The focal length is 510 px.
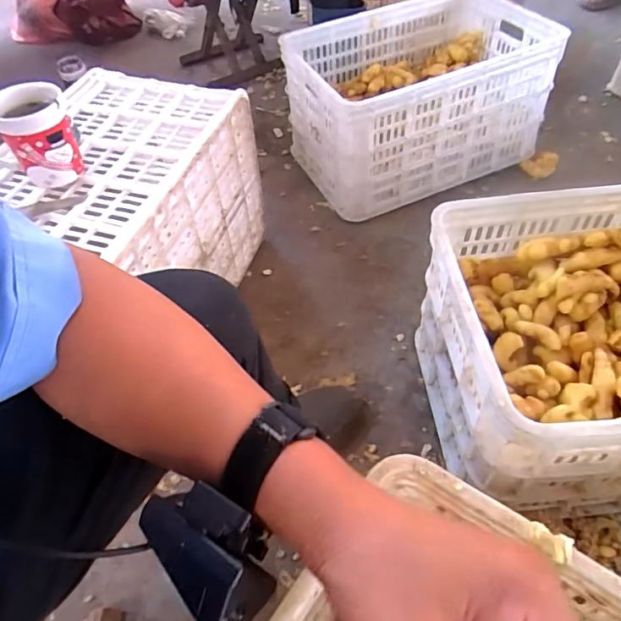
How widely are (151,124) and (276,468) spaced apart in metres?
0.70

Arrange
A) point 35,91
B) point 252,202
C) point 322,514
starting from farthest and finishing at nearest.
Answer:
point 252,202
point 35,91
point 322,514

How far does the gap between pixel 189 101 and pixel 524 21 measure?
0.80 m

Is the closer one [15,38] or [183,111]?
[183,111]

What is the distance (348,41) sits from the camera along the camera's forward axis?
3.810 feet

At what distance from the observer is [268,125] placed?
1375 mm

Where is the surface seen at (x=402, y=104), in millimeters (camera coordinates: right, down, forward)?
(170, -389, 928)

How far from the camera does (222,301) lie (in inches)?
15.99

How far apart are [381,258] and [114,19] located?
4.617ft

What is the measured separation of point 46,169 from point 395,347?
1.995 feet

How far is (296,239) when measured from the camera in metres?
1.09

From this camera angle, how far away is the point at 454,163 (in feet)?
3.69

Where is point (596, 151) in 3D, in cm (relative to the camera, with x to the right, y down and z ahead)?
(69.3, -39.4, 121.8)

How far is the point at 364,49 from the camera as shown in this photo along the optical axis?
3.893 ft

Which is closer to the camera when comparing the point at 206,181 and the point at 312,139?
the point at 206,181

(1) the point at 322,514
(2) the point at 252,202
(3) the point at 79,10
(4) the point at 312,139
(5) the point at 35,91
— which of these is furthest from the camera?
(3) the point at 79,10

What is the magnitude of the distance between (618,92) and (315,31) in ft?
2.90

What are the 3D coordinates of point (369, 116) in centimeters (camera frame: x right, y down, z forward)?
(10.6, -35.7, 90.3)

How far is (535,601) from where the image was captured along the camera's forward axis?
190 mm

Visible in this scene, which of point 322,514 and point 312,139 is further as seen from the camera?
point 312,139

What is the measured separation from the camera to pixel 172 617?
682 millimetres

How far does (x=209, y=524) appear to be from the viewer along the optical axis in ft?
0.77

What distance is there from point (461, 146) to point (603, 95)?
618mm
